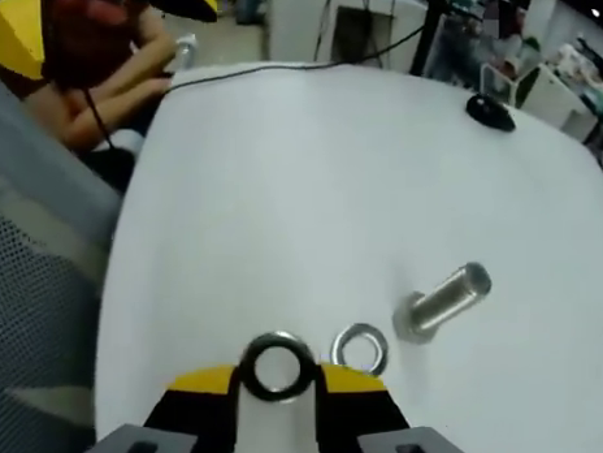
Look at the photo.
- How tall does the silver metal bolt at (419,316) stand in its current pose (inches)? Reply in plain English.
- It's 2.6 inches tall.
